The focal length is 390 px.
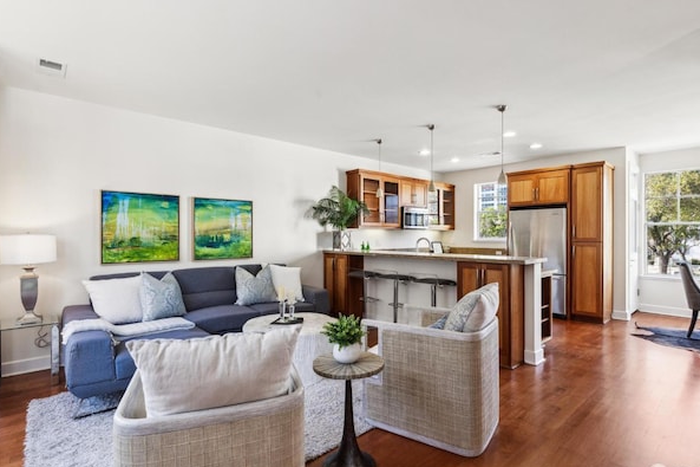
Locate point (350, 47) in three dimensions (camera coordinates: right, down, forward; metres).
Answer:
(0.00, -1.34, 2.79)

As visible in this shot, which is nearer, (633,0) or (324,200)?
(633,0)

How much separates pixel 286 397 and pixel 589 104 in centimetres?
416

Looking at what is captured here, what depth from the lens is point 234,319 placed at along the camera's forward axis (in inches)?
155

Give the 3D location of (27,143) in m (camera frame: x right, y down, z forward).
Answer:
(-3.01, -0.84, 3.63)

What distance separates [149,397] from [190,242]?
3549mm

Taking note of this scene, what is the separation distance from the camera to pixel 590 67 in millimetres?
3089

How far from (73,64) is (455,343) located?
3.52 m

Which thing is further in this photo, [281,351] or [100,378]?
[100,378]

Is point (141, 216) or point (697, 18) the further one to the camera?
point (141, 216)

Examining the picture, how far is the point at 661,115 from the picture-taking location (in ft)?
14.2

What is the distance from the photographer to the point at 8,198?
354 cm

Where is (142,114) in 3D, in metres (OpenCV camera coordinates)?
(-2.29, -1.31, 4.27)

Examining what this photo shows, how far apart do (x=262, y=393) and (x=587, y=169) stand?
19.6 feet

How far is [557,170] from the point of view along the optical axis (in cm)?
601

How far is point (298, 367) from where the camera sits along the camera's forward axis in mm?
3258

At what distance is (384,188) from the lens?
267 inches

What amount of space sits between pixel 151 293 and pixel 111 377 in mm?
1051

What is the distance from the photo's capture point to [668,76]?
3252 millimetres

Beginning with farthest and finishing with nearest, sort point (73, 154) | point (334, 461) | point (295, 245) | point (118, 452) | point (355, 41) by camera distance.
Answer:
point (295, 245), point (73, 154), point (355, 41), point (334, 461), point (118, 452)

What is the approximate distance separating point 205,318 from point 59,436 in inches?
57.8

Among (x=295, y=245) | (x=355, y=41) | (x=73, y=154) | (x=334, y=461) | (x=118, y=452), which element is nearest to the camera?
(x=118, y=452)

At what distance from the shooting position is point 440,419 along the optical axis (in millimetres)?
2329
